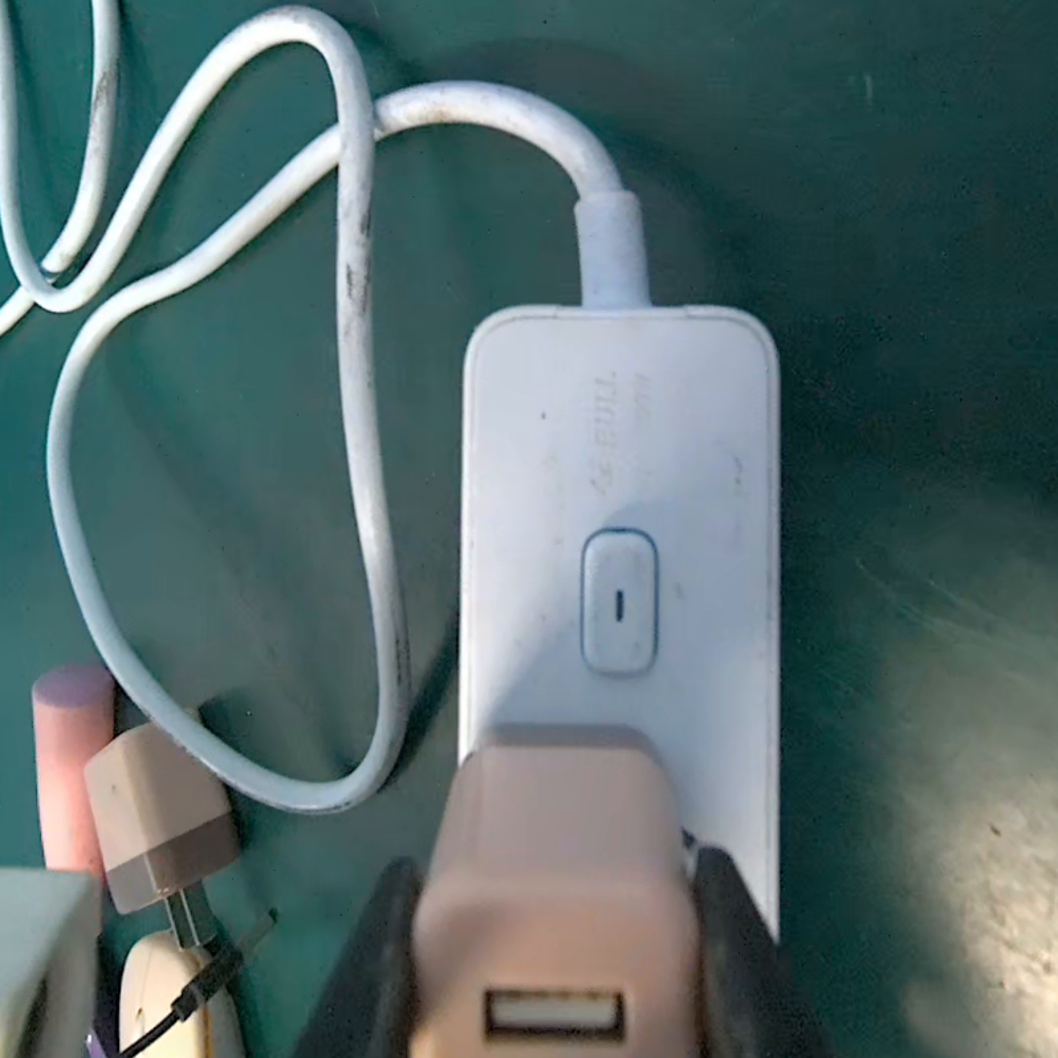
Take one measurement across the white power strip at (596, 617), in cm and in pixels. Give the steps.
Actual span ~ 3.8 cm
Edge pixels: (462, 617), (777, 617)
Apparent span = 777 - 462 = 315 px
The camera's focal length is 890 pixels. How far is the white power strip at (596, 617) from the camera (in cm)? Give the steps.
Depth = focal length * actual span / apparent span = 890 * 3.8 / 315 = 10.7 cm
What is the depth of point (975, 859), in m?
0.131
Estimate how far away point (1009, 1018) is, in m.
0.130
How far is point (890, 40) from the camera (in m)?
0.127
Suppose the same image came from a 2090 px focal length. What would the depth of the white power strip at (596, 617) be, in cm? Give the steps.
Depth = focal length * actual span / apparent span = 2090 * 3.8 / 315 = 25.2 cm
